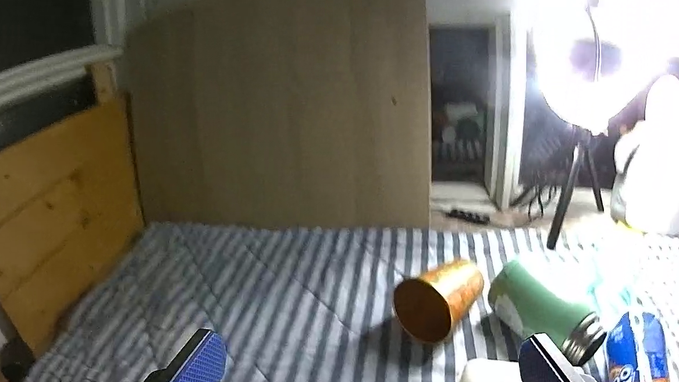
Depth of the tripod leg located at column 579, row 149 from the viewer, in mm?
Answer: 485 mm
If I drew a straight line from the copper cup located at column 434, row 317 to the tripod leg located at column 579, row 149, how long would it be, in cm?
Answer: 35.8 cm
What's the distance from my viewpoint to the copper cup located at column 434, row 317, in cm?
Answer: 36.5 cm
